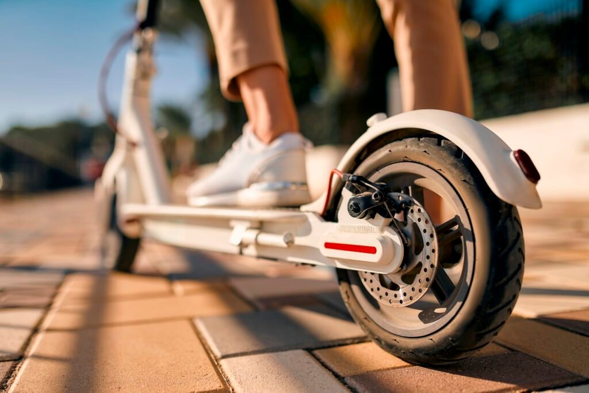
Input: Am I right that the white scooter body is wider than 20 cm?
a) No
b) Yes
Output: b
Input: Edge to edge, how wide is the white sneaker at (x=257, y=174)?
a) 42 cm
b) 12 cm
c) 22 cm
Output: b
